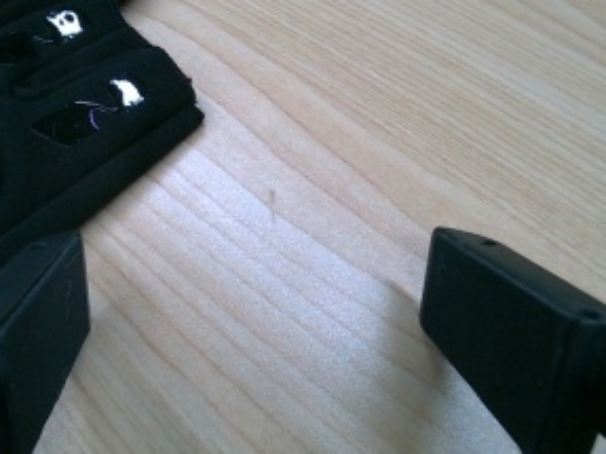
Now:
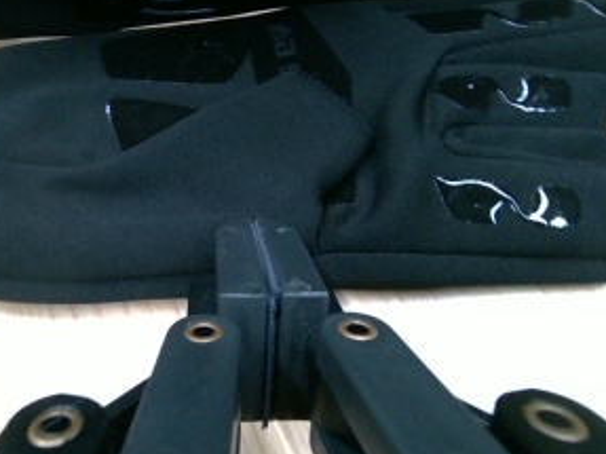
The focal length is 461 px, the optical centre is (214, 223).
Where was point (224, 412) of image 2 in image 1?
on the gripper
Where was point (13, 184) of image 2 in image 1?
out of view
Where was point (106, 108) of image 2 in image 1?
out of view
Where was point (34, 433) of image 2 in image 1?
on the gripper
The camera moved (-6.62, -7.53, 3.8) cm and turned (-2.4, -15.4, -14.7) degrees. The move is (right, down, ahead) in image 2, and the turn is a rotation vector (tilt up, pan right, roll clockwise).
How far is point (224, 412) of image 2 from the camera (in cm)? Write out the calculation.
In image 1: it moves with the camera, so can't triangulate
Depth ~ 5.2 cm
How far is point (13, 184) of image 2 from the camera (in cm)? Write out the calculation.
In image 1: out of view, so can't triangulate
Depth ~ 12.6 cm
